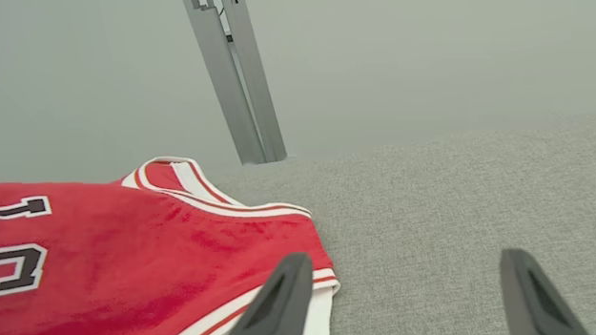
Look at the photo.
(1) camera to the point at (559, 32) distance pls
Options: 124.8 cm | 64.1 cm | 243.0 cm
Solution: 64.1 cm
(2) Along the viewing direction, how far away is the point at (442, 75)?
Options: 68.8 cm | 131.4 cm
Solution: 68.8 cm
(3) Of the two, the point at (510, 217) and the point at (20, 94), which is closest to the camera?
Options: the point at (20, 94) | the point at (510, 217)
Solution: the point at (510, 217)
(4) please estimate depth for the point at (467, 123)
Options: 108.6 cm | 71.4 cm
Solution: 71.4 cm
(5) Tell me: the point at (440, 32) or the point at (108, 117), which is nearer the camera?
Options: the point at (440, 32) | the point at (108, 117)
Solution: the point at (440, 32)
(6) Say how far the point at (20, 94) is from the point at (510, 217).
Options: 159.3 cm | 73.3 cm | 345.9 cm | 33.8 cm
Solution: 73.3 cm
